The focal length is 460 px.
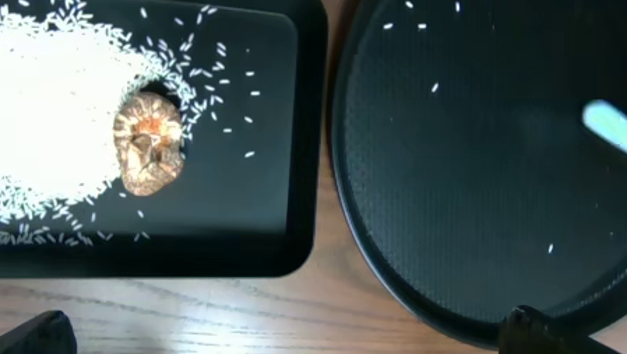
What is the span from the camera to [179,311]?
1.042 ft

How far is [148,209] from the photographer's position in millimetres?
303

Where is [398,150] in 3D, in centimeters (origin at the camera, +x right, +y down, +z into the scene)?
(6.4, -2.0, 34.7)

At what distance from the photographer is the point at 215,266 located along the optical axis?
310 millimetres

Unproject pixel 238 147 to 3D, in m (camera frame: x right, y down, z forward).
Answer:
(-0.053, -0.021, 0.315)

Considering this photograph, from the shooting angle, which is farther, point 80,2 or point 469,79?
point 469,79

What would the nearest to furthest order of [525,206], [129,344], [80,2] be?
1. [80,2]
2. [129,344]
3. [525,206]

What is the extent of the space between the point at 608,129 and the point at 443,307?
198 mm

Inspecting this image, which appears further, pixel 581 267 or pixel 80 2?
pixel 581 267

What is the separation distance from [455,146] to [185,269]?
0.223m

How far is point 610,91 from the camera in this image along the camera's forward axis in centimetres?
39.3

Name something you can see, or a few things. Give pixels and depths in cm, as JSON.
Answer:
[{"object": "shallow black tray", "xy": [259, 235], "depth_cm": 32.8}]

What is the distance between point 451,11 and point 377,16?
2.38 inches

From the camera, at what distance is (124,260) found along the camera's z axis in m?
0.298

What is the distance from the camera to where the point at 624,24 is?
0.390 m

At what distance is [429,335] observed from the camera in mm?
373

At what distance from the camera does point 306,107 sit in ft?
1.043

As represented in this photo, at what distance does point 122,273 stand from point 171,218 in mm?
48
